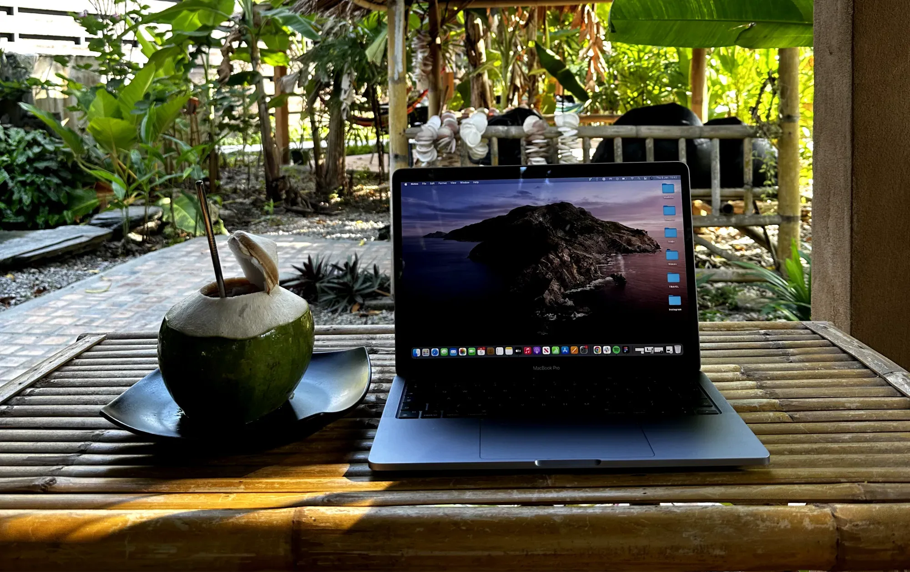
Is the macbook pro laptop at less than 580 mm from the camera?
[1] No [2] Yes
[1]
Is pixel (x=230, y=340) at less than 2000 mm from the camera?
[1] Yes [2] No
[1]
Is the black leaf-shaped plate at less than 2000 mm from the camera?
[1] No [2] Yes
[2]
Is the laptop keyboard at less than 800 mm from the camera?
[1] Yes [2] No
[2]
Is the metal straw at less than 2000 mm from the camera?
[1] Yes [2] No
[1]
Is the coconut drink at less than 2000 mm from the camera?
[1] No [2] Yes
[2]
